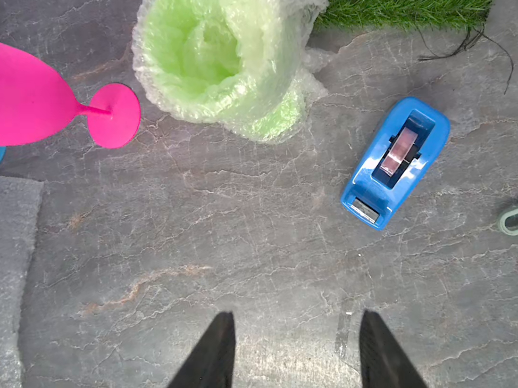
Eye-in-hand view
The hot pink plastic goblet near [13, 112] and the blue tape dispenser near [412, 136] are 32.0 centimeters apart.
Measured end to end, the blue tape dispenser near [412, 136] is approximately 11.1 centimeters.
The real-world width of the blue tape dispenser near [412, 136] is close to 5.2 centimeters.
